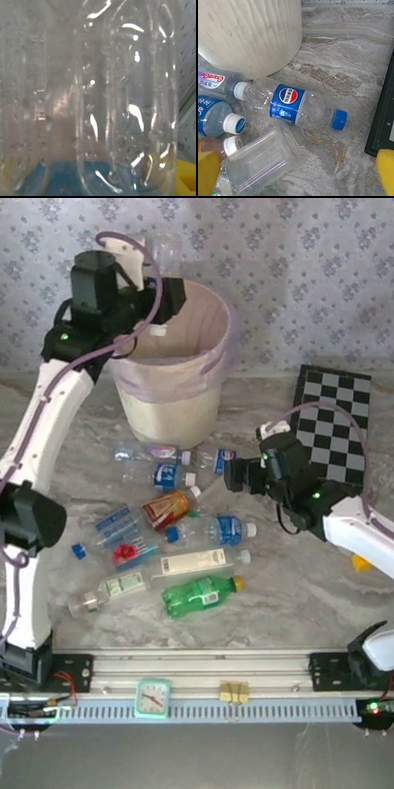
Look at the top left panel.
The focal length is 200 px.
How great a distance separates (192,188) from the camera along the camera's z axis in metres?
0.07

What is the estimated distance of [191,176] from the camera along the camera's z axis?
0.242ft

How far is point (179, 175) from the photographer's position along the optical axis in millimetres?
73

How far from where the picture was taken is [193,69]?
25.19 inches

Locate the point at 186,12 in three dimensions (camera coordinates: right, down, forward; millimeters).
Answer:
(185, -180, 432)

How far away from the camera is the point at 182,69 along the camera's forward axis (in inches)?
23.53

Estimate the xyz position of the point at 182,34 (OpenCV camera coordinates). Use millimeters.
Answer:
(194, -146, 478)

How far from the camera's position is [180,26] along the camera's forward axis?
45.0 centimetres

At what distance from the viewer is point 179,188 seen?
0.06 meters

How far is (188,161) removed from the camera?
2.579ft

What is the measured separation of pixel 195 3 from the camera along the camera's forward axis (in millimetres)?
429
